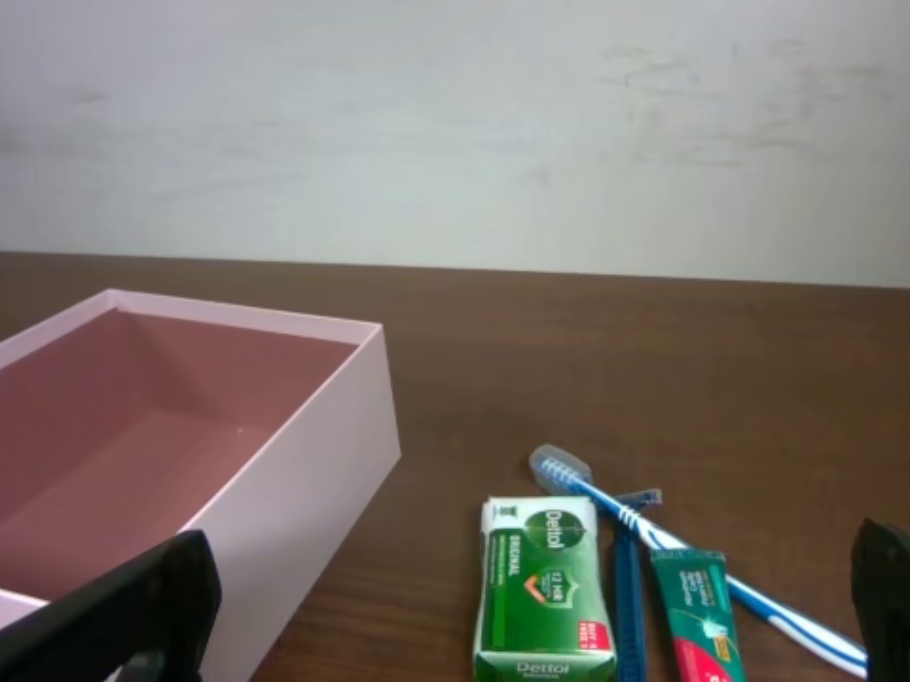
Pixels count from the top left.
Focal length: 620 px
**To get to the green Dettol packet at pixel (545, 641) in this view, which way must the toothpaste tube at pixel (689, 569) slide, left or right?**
left

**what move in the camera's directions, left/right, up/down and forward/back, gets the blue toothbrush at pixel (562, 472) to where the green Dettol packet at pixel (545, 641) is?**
1.4cm left, then 4.4cm down, then 9.8cm back

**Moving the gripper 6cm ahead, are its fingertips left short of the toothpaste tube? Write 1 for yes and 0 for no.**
1

